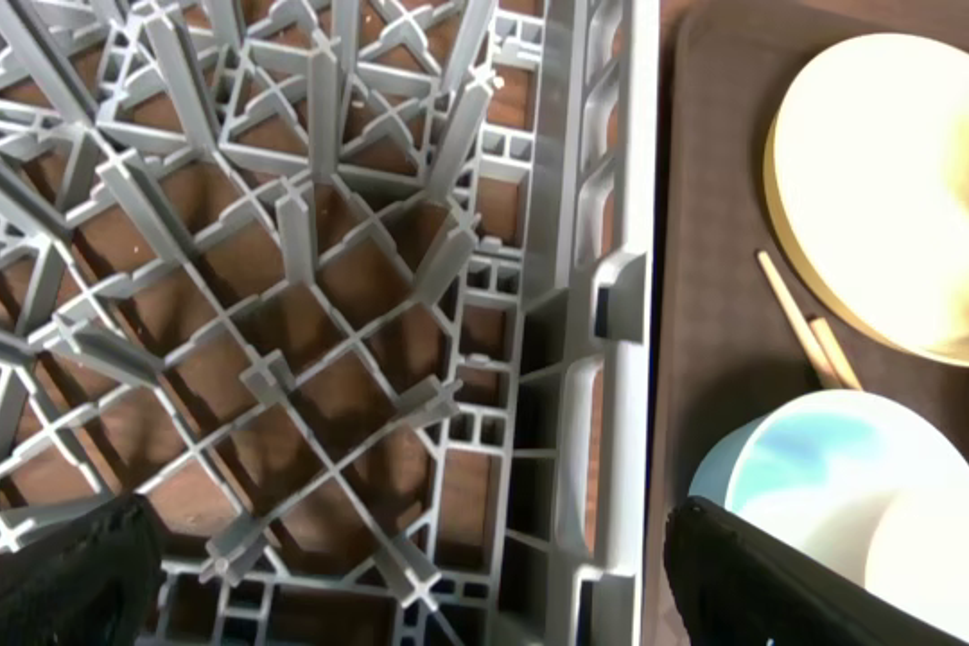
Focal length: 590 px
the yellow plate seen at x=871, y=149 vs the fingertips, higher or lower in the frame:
higher
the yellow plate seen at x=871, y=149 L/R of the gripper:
right
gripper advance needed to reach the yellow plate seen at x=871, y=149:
25.7 cm
